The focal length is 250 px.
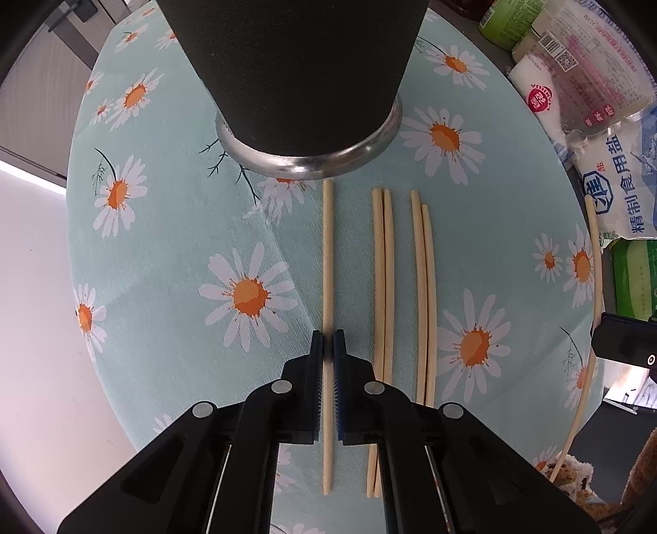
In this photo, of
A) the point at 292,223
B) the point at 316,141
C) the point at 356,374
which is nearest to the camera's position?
the point at 356,374

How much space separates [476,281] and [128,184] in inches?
9.50

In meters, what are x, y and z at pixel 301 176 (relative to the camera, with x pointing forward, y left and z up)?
(0.131, 0.016, 0.054)

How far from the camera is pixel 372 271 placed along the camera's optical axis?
13.1 centimetres

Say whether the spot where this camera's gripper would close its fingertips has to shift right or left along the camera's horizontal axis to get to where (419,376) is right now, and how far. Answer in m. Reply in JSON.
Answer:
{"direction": "right", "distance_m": 0.050}

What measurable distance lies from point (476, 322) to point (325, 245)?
9.9 cm

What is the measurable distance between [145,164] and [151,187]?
0.02 meters

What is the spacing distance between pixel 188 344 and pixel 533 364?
0.23 meters

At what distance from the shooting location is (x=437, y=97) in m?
0.14

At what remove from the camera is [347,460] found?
0.12m

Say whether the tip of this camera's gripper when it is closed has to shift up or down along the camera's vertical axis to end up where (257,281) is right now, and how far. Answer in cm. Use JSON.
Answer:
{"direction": "up", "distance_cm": 3.1}

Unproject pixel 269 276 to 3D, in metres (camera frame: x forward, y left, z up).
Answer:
(0.130, 0.031, -0.001)

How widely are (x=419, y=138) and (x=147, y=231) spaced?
0.597 feet

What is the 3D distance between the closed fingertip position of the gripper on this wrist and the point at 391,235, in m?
0.06

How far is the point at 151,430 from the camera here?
123 mm

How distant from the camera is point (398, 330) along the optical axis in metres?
0.13

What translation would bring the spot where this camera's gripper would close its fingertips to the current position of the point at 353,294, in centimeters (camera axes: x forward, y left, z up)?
(0.0, -1.2, 2.5)

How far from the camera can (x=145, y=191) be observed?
0.13 metres

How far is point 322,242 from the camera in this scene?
132 millimetres

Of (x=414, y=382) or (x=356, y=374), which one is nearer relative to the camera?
(x=356, y=374)

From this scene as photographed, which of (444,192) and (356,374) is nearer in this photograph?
(356,374)

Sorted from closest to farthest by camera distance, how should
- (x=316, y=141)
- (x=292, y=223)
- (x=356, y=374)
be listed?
(x=356, y=374), (x=316, y=141), (x=292, y=223)

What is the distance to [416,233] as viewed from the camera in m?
0.13

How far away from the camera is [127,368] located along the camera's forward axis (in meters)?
0.12

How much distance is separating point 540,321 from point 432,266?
0.332ft

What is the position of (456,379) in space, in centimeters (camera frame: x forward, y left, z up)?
(12.9, -7.6, -6.3)

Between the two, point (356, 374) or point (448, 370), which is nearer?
point (356, 374)
